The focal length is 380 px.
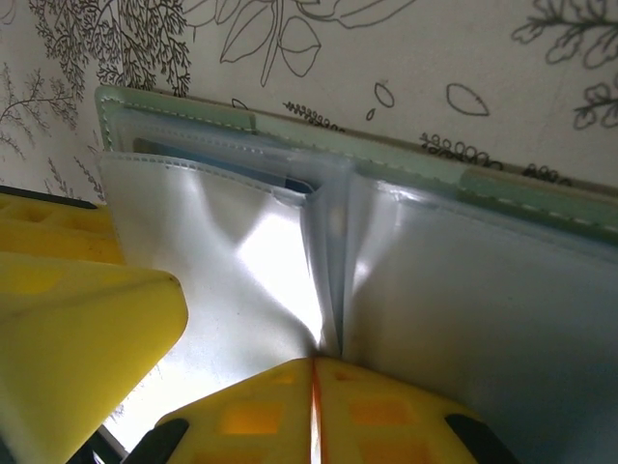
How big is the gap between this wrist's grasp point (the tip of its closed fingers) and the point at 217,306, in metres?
0.032

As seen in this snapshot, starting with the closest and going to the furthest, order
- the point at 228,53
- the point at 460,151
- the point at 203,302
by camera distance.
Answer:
the point at 460,151 → the point at 228,53 → the point at 203,302

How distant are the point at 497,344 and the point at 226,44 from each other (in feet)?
0.254

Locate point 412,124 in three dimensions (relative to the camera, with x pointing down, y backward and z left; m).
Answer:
(-0.017, -0.060, -0.016)

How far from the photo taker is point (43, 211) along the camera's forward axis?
4.01 inches

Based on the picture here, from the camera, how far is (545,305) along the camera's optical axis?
5.6 centimetres

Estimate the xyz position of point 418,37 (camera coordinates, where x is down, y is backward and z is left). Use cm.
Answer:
(-2.9, -5.5, -1.6)

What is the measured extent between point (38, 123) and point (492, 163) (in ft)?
0.583

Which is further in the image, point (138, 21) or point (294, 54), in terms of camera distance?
point (138, 21)

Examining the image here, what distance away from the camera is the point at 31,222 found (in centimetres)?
9.2

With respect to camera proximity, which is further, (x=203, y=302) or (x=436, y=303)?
(x=203, y=302)

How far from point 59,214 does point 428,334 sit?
0.325ft

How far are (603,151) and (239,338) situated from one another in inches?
3.55

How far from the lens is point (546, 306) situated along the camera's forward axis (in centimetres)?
5.6

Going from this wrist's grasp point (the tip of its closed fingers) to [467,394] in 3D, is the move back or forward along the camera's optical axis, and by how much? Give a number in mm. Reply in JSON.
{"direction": "back", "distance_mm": 22}

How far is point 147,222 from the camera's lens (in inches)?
3.73

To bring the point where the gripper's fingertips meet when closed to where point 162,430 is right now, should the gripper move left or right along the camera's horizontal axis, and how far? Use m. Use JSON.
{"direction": "left", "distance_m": 0.025}

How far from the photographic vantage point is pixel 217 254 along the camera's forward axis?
9.2 cm

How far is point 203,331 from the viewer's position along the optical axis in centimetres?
11.2

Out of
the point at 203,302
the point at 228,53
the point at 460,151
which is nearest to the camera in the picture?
the point at 460,151

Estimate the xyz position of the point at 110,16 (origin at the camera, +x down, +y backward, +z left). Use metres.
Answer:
(-0.057, -0.099, 0.053)

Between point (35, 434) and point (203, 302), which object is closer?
point (35, 434)

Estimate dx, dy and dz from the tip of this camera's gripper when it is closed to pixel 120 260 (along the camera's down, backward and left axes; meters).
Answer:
(-0.028, -0.007, 0.052)

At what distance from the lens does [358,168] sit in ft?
0.221

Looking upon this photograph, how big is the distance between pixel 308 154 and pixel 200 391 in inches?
4.00

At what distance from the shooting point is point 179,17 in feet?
0.275

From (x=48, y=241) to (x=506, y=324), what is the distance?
0.335 feet
